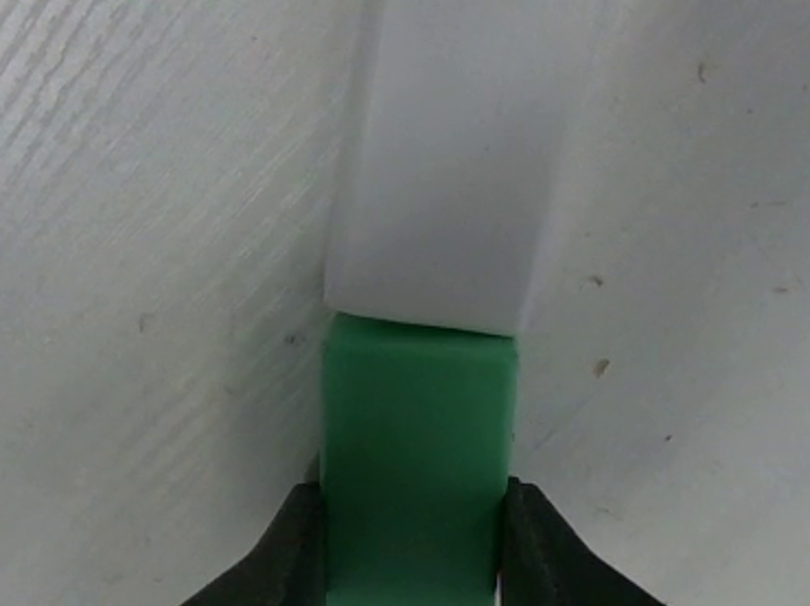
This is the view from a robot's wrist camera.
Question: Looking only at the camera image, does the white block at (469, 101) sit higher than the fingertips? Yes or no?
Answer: Yes.

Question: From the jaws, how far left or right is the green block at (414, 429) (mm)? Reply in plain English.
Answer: The left/right displacement of the green block at (414, 429) relative to the tool tip is 1 mm left.

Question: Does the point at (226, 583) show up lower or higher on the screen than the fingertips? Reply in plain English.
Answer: In the image, the point at (226, 583) appears lower than the fingertips.

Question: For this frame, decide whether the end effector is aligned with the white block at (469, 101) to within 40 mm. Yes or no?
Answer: no

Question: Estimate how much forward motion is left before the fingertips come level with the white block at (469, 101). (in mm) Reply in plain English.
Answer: In the pointing direction, the distance still to close between the jaws and the white block at (469, 101) is 28 mm.

